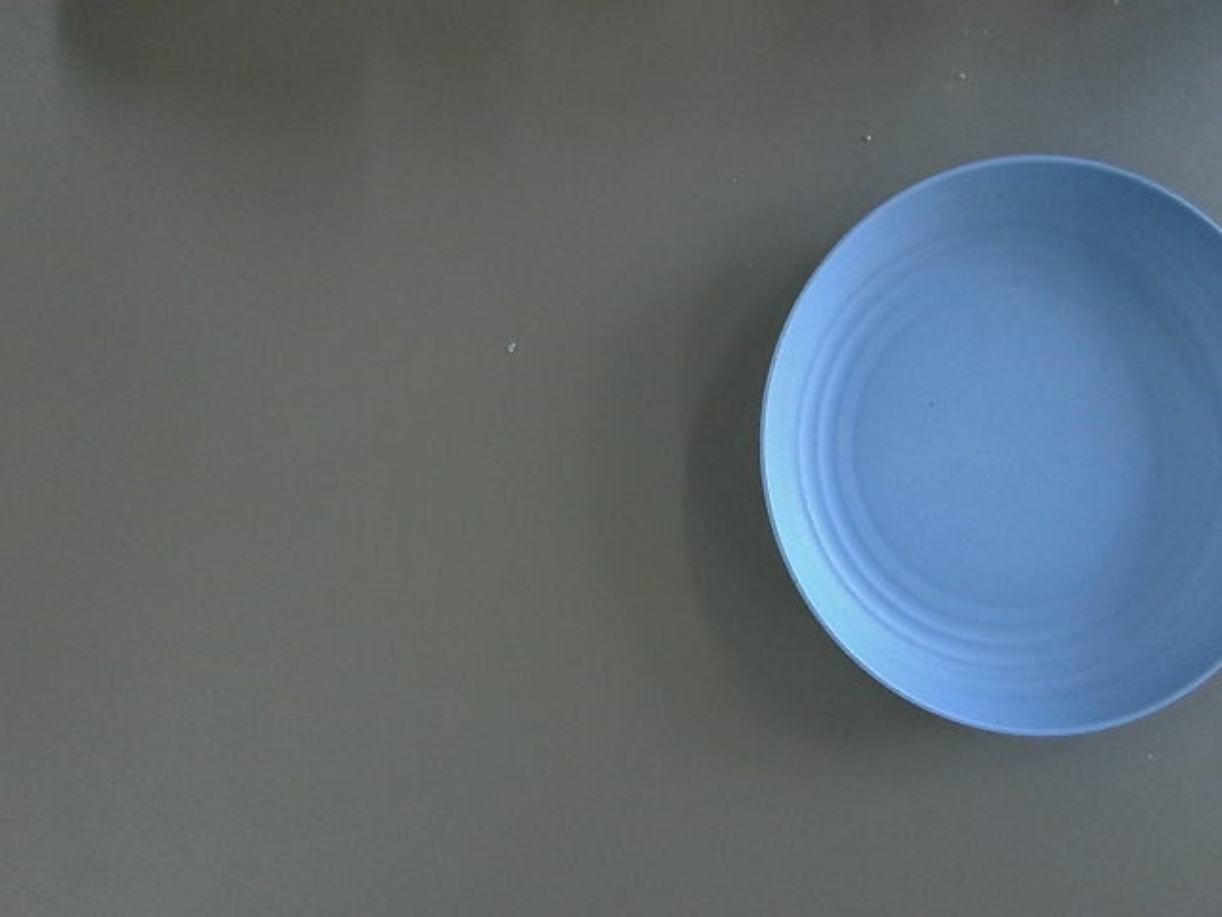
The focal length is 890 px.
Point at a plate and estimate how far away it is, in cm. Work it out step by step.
Position in the image: (990, 430)
Endpoints: (991, 161), (991, 728)
Size in pixels = 728 - 161 = 567 px
Physical size ≈ 22.1 cm
Distance from the camera = focal length · physical size / size in pixels = 890 · 22.1 / 567 = 34.7 cm
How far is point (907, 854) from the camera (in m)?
0.37
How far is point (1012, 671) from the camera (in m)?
0.36
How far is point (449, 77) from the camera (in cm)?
35.7
